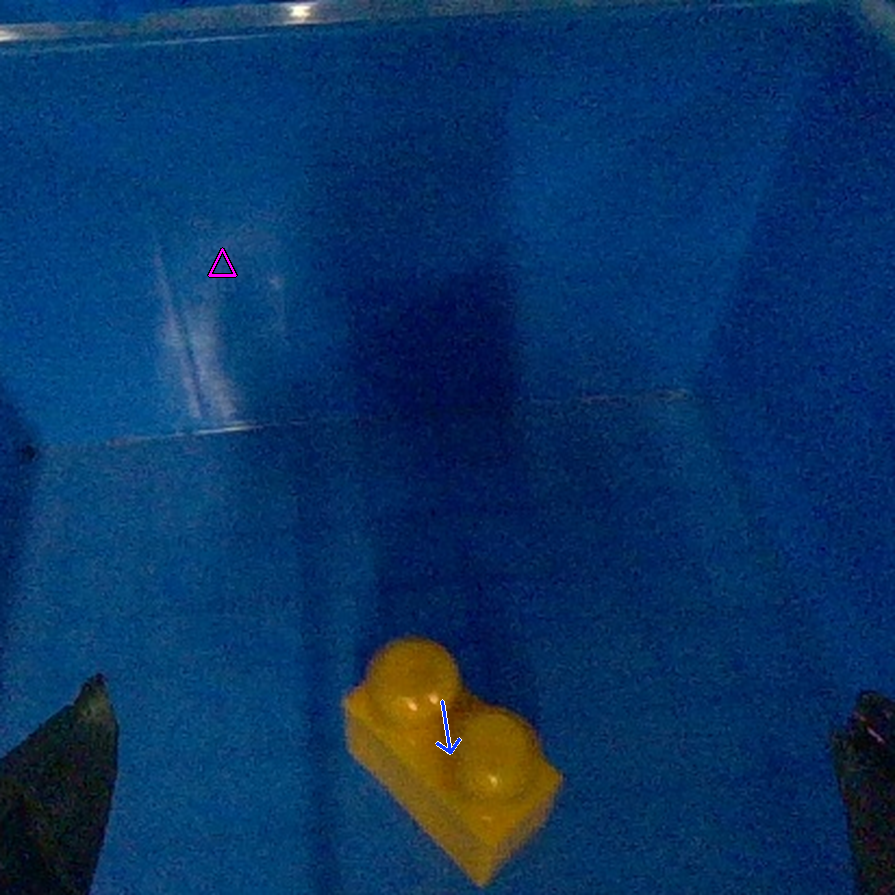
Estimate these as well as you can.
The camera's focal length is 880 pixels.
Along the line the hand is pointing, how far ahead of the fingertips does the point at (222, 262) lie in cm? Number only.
27.0
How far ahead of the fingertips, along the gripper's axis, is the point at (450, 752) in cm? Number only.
10.2
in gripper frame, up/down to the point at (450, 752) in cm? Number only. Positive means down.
10.1
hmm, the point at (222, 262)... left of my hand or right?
left
